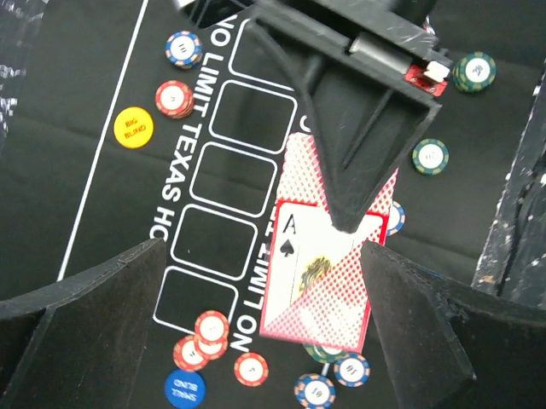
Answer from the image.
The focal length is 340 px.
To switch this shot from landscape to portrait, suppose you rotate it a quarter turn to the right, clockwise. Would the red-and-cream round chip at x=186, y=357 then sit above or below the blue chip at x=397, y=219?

above

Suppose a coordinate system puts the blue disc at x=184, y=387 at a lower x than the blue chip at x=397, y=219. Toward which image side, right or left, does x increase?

right

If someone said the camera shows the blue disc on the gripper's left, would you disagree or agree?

agree

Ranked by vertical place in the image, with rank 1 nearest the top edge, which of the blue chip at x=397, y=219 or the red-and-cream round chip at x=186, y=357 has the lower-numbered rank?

the blue chip

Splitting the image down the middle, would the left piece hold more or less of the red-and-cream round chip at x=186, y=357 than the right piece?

more

